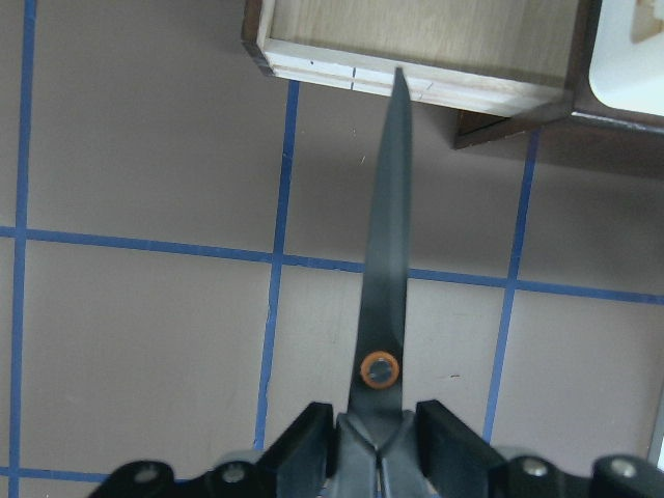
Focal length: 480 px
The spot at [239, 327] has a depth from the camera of 18.8 inches.
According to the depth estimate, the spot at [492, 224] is 19.0 inches from the camera.
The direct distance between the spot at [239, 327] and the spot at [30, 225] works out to 8.5 inches.
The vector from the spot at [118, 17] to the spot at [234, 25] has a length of 4.1 inches.
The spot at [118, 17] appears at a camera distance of 17.0 inches.
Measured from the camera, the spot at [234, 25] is 17.3 inches away.
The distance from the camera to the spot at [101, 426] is 18.9 inches.
